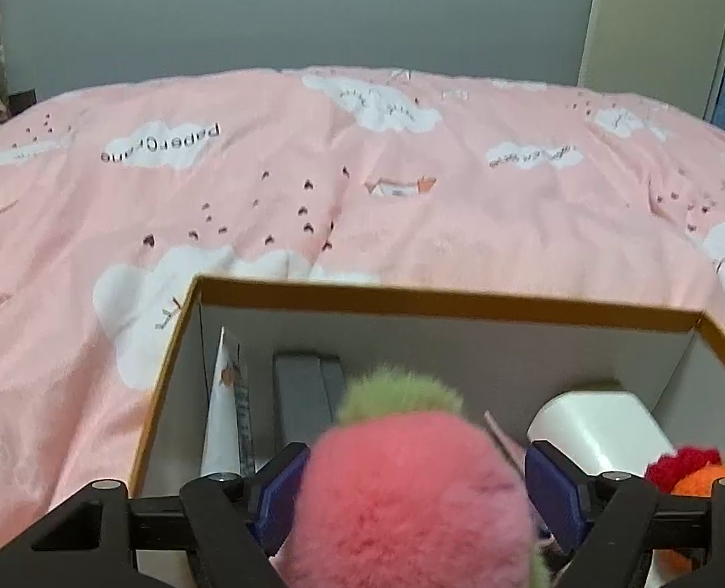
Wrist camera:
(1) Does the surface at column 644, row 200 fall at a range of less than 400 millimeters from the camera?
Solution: No
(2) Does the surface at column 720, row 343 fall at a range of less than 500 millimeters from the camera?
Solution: Yes
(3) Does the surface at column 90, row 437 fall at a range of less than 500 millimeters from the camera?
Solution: Yes
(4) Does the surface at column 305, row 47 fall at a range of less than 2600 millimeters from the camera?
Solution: Yes
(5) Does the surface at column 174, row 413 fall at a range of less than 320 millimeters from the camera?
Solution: Yes
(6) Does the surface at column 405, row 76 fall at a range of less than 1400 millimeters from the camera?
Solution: Yes
